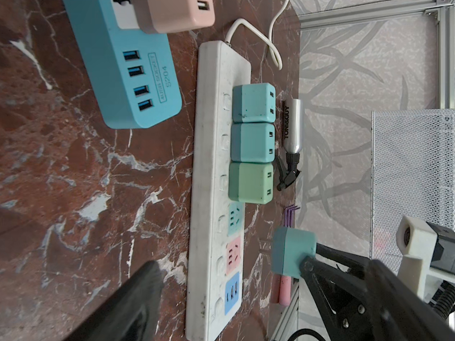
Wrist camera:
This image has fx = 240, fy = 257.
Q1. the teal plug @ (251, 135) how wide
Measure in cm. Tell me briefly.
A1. The teal plug @ (251, 135) is roughly 5.0cm across.

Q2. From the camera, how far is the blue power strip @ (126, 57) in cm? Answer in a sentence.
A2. The camera's distance to the blue power strip @ (126, 57) comes out to 16.0cm.

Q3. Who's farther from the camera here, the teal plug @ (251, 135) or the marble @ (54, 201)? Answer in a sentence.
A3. Comparing the marble @ (54, 201) and the teal plug @ (251, 135), the more distant object is the teal plug.

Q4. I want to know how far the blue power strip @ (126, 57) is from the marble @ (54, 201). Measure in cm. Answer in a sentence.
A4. The direct distance between the blue power strip @ (126, 57) and the marble @ (54, 201) works out to 9.4cm.

